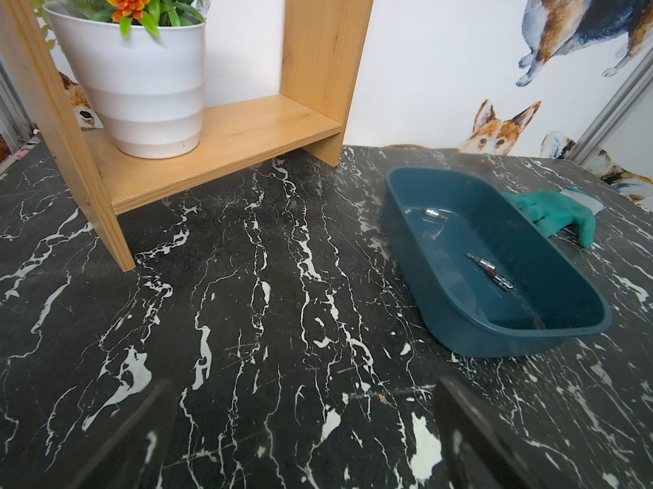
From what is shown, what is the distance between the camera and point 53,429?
0.581 ft

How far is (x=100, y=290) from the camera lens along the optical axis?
0.250m

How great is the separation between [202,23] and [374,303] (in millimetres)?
305

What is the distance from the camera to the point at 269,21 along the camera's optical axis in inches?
17.17

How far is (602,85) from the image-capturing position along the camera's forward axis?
63.1 centimetres

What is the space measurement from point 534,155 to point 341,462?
80.5 cm

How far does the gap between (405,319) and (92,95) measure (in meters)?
0.361

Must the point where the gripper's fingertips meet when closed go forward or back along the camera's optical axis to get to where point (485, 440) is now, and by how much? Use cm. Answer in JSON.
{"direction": "back", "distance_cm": 1.7}

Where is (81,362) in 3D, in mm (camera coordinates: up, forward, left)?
(-89, 207, 198)

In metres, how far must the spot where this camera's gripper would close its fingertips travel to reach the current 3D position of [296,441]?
0.139

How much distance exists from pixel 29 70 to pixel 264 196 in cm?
26.2

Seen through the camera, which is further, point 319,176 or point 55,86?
point 319,176

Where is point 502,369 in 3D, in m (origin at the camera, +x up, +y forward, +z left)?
(-0.112, 0.278, -0.167)

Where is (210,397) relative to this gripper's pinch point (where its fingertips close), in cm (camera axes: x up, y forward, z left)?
(-6.4, 11.4, 8.4)

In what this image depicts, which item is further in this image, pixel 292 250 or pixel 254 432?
pixel 292 250

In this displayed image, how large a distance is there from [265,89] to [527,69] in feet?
1.720

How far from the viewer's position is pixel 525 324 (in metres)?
0.317

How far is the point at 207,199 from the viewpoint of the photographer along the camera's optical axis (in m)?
0.371

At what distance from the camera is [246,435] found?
0.199m

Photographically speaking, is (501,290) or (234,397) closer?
(234,397)

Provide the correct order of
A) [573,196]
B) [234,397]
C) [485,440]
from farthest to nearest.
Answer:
[573,196]
[234,397]
[485,440]

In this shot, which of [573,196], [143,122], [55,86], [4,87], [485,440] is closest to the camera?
[485,440]

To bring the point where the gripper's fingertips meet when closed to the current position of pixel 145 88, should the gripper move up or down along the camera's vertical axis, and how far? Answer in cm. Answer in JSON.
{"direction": "up", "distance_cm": 17.7}

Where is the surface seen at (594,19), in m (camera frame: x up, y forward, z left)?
(0.392, 0.539, -0.495)

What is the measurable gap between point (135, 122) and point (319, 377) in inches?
10.94

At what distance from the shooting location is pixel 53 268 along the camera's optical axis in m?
0.256

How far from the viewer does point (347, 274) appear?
32.3 cm
